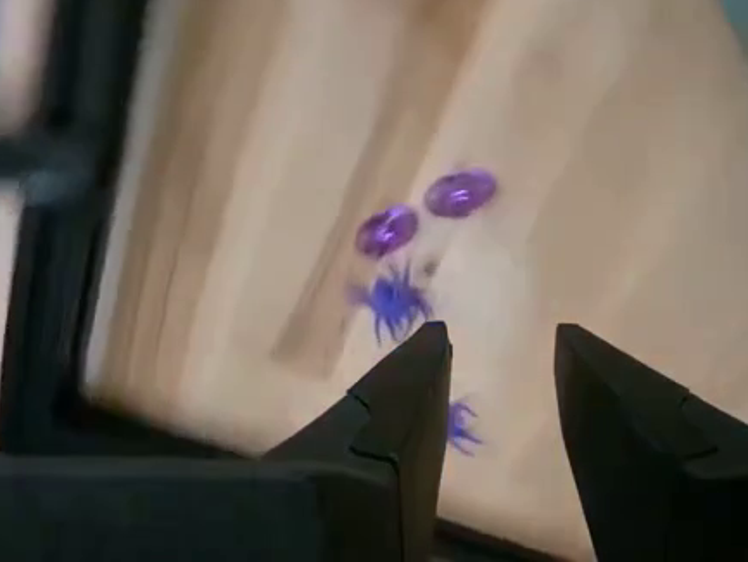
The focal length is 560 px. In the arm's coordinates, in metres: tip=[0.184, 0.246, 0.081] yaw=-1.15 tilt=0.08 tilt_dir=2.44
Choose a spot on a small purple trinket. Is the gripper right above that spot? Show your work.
Small purple trinket: at (463, 189)
Where the gripper would land: (508, 214)
Error right in the image ≈ -0.016 m
Error up in the image ≈ 0.009 m
Image right, in the arm's axes = (cos(yaw), sin(yaw)) = (cos(-1.15), sin(-1.15)) = (0.408, -0.913)
Image up, in the arm's axes = (-sin(yaw), cos(yaw)) = (0.913, 0.408)
Move = error right · image right + error up · image up = -0.016 · (0.408, -0.913) + 0.009 · (0.913, 0.408) = (0.002, 0.018) m
New position = tip + move = (0.184, 0.246) + (0.002, 0.018) = (0.186, 0.264) m
Length of the move = √(0.002² + 0.018²) = 0.018 m
Lined up (within 0.02 m)? 0.018 < 0.02, so yes
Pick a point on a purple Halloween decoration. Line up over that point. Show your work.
Purple Halloween decoration: at (394, 300)
Where the gripper would land: (508, 214)
Error right in the image ≈ -0.041 m
Error up in the image ≈ -0.033 m
Image right, in the arm's axes = (cos(yaw), sin(yaw)) = (cos(-1.15), sin(-1.15)) = (0.408, -0.913)
Image up, in the arm's axes = (-sin(yaw), cos(yaw)) = (0.913, 0.408)
Move = error right · image right + error up · image up = -0.041 · (0.408, -0.913) + (-0.033) · (0.913, 0.408) = (-0.047, 0.024) m
New position = tip + move = (0.184, 0.246) + (-0.047, 0.024) = (0.137, 0.270) m
Length of the move = √((-0.047)² + 0.024²) = 0.053 m
Lined up before the move (within 0.02 m)? 0.053 ≥ 0.02, so no
